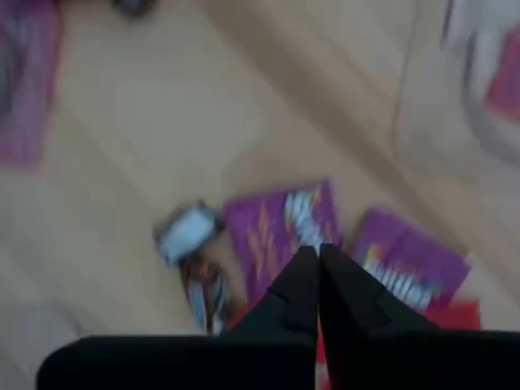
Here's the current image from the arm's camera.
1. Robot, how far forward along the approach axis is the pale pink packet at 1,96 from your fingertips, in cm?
Estimated 14.3 cm.
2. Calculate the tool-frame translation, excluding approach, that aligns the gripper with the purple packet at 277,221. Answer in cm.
The gripper should go 0.9 cm left and 3.7 cm down.
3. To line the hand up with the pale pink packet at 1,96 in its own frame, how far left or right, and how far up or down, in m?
It's 0.191 m left and 0.037 m up.
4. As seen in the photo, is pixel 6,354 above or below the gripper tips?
Pixel 6,354 appears below the gripper tips in the photo.
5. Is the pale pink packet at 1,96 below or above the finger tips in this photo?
In the photo, the pale pink packet at 1,96 is above the finger tips.
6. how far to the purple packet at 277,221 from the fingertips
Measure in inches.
approx 4.5 in
